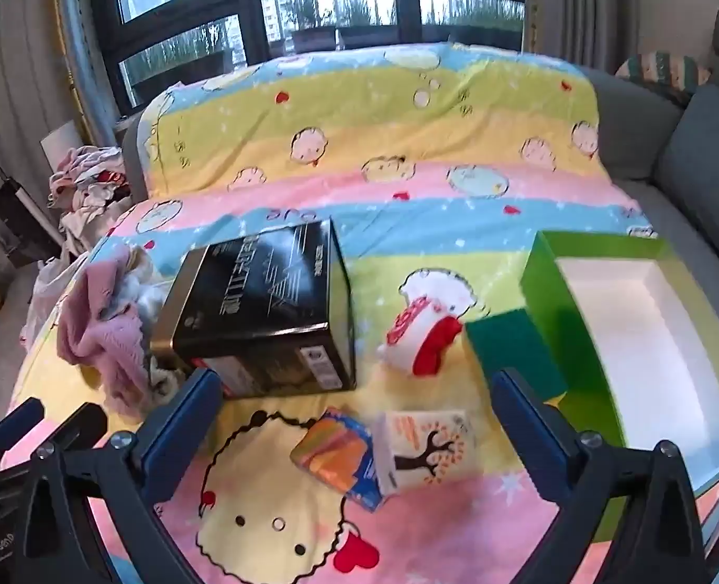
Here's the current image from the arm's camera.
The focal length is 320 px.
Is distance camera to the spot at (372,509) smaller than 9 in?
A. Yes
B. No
A
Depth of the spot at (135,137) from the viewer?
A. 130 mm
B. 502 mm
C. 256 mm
B
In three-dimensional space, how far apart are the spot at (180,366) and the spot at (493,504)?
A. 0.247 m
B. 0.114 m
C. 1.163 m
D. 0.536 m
A
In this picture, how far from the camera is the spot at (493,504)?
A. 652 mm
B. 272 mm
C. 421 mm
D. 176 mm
D
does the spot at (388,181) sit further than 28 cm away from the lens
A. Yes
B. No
A
